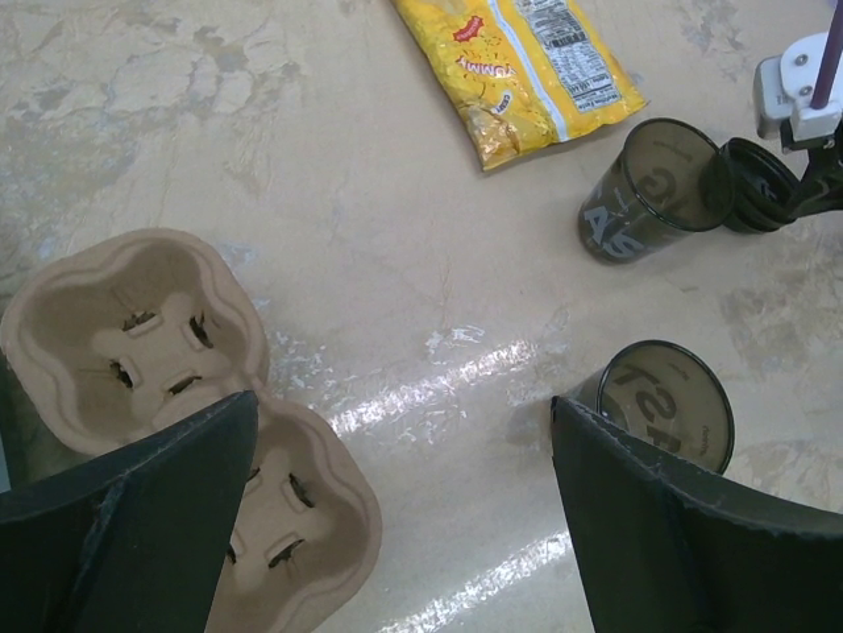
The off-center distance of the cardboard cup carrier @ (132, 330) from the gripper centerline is 16.0 centimetres left.
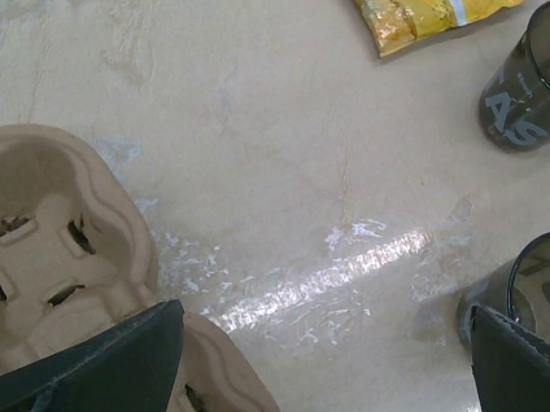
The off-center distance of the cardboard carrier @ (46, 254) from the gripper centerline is 15.1 centimetres left.
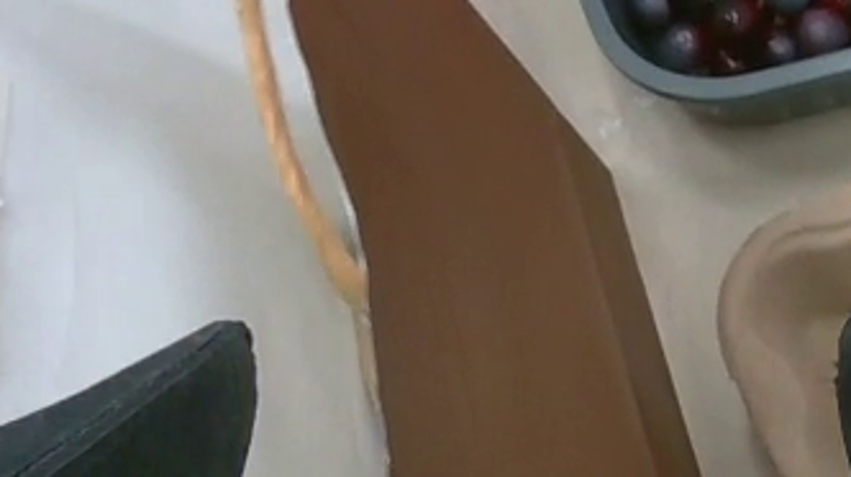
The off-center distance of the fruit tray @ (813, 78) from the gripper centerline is 9.4 centimetres right.
